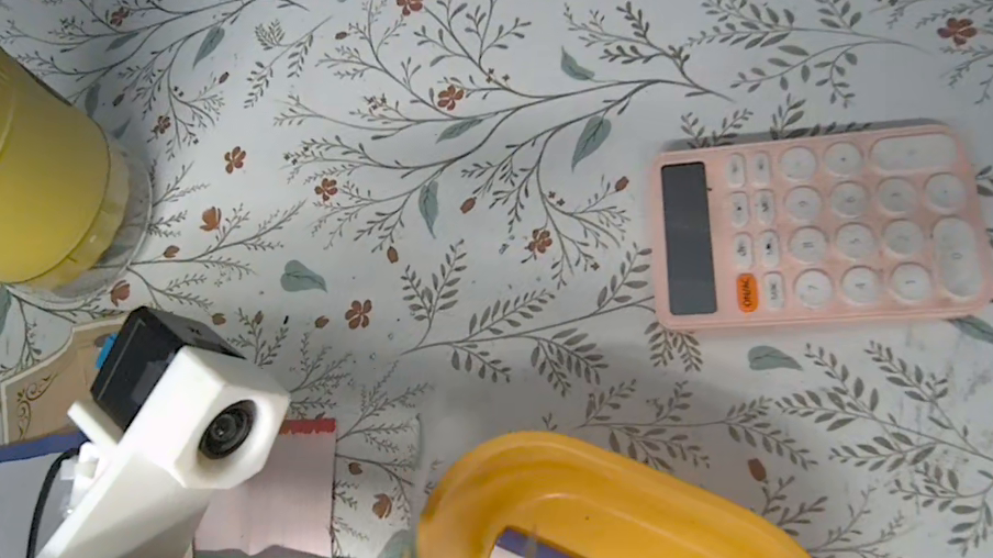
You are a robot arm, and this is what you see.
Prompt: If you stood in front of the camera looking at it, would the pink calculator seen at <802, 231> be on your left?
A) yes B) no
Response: A

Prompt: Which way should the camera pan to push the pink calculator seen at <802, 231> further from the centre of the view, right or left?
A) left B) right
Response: A

